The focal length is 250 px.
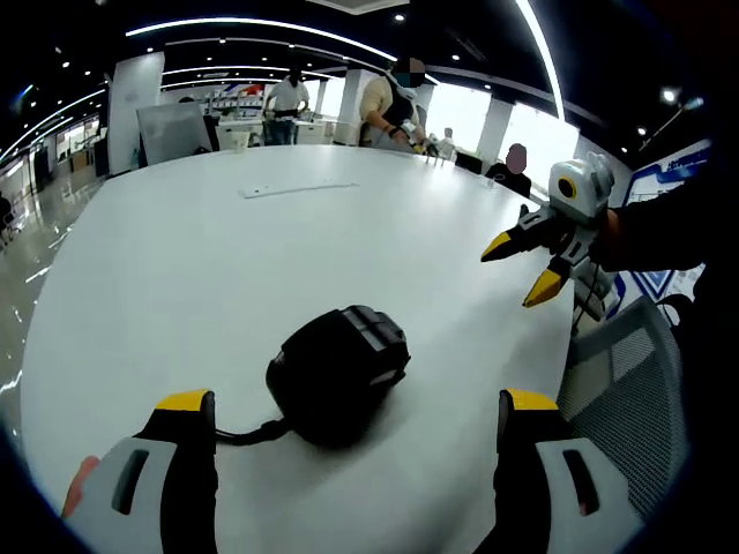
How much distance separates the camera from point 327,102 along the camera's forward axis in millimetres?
5295

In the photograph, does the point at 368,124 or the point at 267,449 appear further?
the point at 368,124

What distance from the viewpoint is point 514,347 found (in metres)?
0.253

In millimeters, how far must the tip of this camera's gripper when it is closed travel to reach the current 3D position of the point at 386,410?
76

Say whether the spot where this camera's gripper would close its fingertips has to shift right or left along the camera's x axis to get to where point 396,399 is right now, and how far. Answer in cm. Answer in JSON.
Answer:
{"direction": "right", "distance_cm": 2.3}

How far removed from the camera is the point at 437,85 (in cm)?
446.2

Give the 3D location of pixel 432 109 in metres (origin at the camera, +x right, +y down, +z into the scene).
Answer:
(1.701, -4.273, 4.848)

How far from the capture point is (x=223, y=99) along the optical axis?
3811mm

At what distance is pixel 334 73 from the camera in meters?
4.778

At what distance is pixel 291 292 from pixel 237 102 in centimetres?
631.6

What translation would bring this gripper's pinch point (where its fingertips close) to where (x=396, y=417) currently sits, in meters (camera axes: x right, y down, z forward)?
(0.022, 0.051, 0.056)

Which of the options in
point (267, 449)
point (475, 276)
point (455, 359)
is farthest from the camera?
point (475, 276)

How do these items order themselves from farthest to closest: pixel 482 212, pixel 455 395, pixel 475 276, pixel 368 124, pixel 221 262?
pixel 368 124, pixel 482 212, pixel 475 276, pixel 221 262, pixel 455 395

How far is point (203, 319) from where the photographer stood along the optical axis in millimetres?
199

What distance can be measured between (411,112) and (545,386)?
1658 millimetres

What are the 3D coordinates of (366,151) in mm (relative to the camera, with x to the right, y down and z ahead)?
(12, -680, 1172)

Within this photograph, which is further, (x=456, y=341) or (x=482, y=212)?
(x=482, y=212)

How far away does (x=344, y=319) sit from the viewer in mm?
123

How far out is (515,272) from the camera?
1.361ft

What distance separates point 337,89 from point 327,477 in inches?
281.16

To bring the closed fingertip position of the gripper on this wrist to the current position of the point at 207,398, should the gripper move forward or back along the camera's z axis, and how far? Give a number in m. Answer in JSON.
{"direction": "back", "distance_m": 0.037}

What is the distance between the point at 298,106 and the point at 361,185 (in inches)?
99.75

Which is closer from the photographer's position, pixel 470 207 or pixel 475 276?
pixel 475 276

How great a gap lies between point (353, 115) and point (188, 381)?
21.110ft

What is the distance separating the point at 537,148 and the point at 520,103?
3.625 feet

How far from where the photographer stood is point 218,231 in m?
0.322

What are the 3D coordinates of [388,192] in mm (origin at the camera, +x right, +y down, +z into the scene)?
(64, -233, 618)
